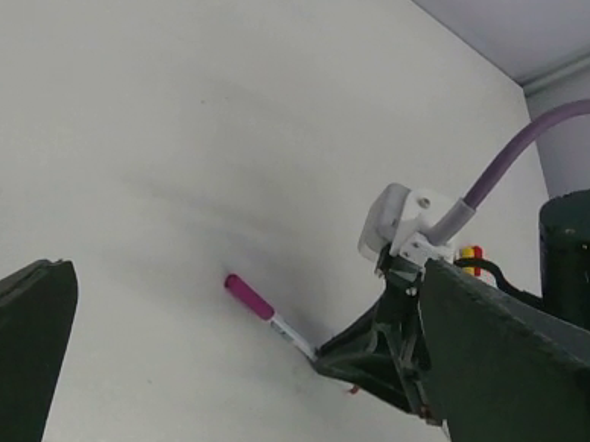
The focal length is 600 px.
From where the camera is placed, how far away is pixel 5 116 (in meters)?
0.332

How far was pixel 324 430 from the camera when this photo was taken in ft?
1.451

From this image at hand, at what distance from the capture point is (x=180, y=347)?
14.69 inches

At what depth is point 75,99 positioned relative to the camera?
14.55 inches

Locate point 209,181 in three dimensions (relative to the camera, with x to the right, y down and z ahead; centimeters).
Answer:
(-6.3, -2.9, 43.3)

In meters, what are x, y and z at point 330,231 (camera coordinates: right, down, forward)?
(0.030, 0.009, 0.518)

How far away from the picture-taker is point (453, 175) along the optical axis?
0.714m

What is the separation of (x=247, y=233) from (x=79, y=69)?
16.5 centimetres

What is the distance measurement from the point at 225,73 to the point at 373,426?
0.306 m

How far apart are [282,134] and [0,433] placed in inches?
16.64

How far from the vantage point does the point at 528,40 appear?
3.024 ft

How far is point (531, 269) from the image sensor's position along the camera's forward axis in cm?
78.6

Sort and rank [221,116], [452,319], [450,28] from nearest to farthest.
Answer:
[452,319]
[221,116]
[450,28]

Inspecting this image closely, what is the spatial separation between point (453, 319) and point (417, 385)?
25.8 centimetres

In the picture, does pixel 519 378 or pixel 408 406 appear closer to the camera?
pixel 519 378

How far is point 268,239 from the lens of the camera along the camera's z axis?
459 mm

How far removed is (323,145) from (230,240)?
0.525 ft

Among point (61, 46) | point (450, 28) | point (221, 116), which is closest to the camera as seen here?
point (61, 46)

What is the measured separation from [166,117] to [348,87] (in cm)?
24.6

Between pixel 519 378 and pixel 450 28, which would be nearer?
pixel 519 378

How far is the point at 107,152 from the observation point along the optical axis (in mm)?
376

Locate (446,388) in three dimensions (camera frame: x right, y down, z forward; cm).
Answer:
(3.3, 3.6, 13.4)

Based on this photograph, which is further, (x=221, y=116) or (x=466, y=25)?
(x=466, y=25)
